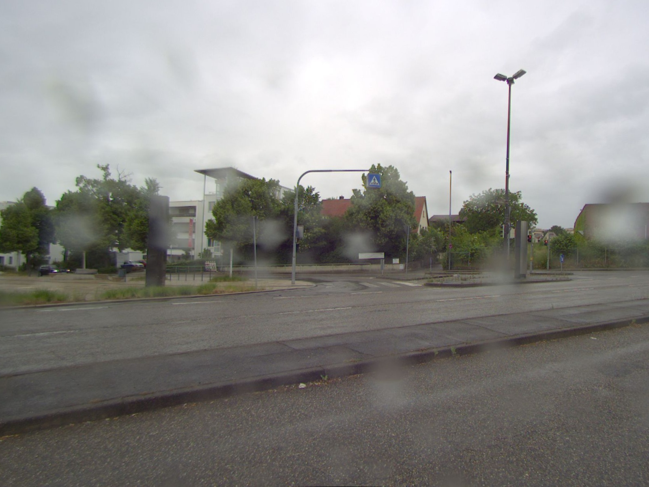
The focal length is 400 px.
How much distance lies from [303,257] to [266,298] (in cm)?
3684

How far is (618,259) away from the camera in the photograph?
120 ft

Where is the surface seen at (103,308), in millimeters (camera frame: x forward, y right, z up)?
(9808, -5264, -1490)

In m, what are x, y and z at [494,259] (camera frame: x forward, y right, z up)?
(40.94, 17.78, -1.57)

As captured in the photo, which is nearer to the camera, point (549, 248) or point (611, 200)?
point (549, 248)

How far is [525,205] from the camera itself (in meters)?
76.3

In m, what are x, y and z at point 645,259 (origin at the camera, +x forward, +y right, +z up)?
(36.05, 30.17, -1.45)

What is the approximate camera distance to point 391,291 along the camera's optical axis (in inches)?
543

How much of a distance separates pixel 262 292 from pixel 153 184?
76.9ft

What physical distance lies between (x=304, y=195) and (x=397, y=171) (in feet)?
84.3

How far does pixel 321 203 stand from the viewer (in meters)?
68.8

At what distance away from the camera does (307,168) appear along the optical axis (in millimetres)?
23384

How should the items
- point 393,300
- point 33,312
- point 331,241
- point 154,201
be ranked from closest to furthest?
point 33,312
point 393,300
point 154,201
point 331,241

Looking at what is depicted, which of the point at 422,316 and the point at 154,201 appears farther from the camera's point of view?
the point at 154,201

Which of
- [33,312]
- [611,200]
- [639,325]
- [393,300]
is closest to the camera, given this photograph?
[639,325]

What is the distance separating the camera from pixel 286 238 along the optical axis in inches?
1910

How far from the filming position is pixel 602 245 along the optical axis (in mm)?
37797

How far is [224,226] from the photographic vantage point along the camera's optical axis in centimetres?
2716

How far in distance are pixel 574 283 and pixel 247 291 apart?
1379cm

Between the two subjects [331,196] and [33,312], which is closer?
[33,312]

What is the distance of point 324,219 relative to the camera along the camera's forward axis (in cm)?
4813

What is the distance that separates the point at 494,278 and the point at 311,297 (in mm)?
10519

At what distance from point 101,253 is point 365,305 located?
63915 millimetres
